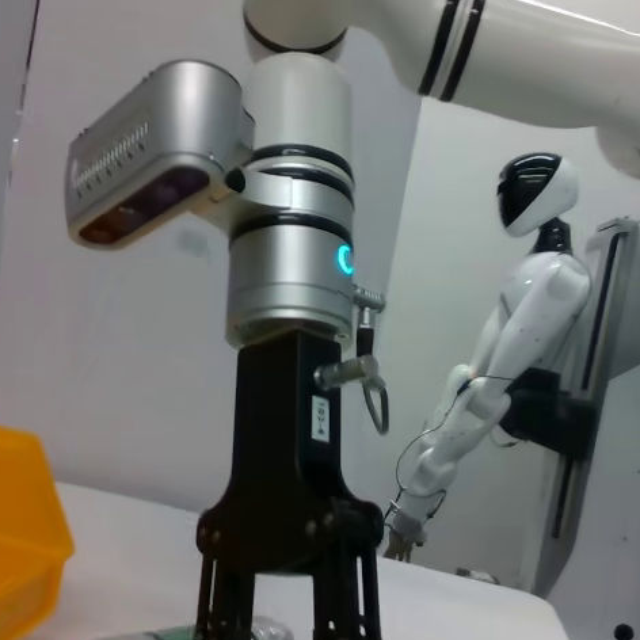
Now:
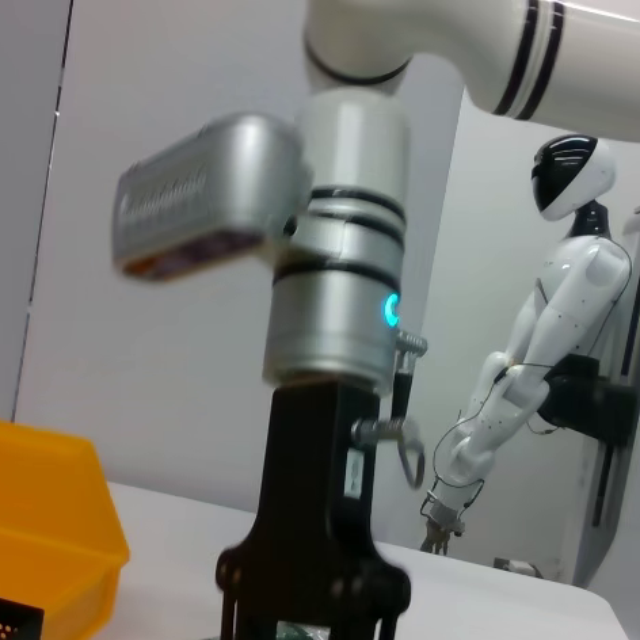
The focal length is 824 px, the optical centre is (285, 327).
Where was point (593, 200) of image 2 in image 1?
[556, 217]
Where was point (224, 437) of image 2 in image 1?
[181, 440]
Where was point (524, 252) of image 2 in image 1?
[490, 268]
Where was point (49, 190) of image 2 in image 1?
[10, 190]
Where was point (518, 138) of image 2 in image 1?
[481, 156]
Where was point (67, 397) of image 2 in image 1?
[24, 398]
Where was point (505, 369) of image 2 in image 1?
[468, 381]
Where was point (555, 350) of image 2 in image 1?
[516, 363]
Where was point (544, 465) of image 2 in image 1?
[507, 478]
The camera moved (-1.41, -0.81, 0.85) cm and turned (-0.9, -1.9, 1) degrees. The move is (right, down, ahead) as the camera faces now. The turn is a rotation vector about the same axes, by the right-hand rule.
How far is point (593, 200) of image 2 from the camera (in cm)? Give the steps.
Match in image 1: (556, 217)
Lens distortion: small
Without the rotation = (556, 217) rotated by (0.9, 1.9, -1) degrees = (585, 197)
Shift in x = 585 - 593 = -8 px, too small to triangulate
Depth ~ 200.0 cm
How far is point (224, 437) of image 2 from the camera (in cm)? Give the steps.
Match in image 1: (181, 440)
Lens distortion: small
Without the rotation = (181, 440) rotated by (0.9, 1.9, -1) degrees = (211, 428)
Shift in x = 211 - 224 = -13 px
Pixels from centre = 211 - 285 = -74 px
Depth = (focal length * move right - pixels from centre * move ahead) / shift = (824 * (-1.41) - (-74) * 0.85) / (-13) = (-1161.84 - (-62.9)) / (-13) = -1098.94 / (-13) = 84.5 cm
